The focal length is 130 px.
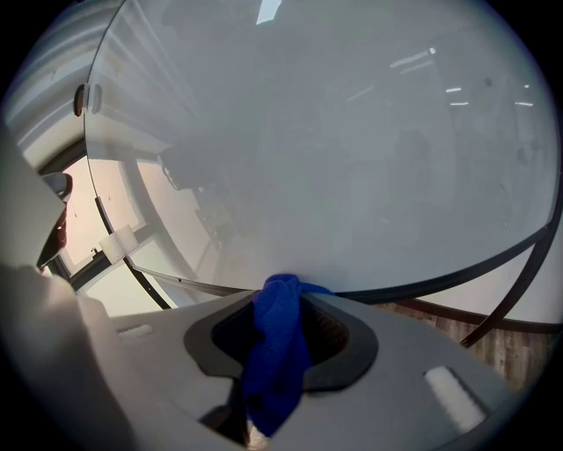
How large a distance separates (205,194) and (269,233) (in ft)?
0.18

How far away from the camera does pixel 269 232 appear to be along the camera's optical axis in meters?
0.09

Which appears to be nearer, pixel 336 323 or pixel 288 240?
pixel 336 323

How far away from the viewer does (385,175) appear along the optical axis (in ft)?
0.18

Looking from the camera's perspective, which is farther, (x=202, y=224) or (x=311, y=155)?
(x=202, y=224)

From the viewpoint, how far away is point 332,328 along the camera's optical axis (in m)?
0.06

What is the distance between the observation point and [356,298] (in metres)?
0.11

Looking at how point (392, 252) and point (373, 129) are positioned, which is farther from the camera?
point (392, 252)

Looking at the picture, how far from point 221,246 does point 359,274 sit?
4.48 inches

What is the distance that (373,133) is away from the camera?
4.9 centimetres

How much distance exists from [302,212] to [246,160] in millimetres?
44

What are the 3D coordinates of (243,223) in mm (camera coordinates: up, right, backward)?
(0, -29, -92)

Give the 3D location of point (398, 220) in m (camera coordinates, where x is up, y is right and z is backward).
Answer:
(0.001, 0.067, -0.064)

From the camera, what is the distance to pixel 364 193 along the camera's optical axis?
0.208 ft

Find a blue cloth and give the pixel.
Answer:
(280, 348)

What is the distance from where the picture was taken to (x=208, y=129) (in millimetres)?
66

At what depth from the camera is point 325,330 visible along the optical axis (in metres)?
0.07

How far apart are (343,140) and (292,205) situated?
0.04 meters
